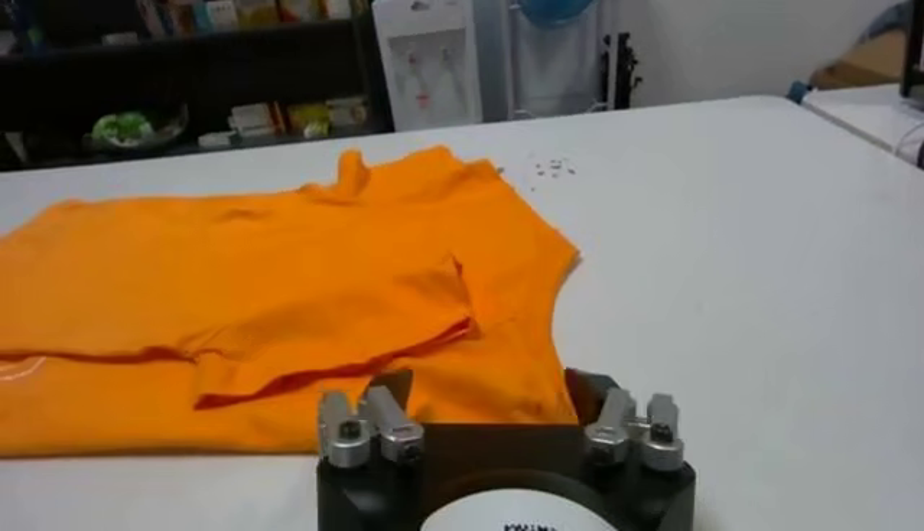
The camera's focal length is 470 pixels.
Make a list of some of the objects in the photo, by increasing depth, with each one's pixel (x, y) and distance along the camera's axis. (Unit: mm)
orange shirt: [223, 322]; 313 mm
cardboard box: [878, 61]; 1552 mm
black shelf: [55, 94]; 1901 mm

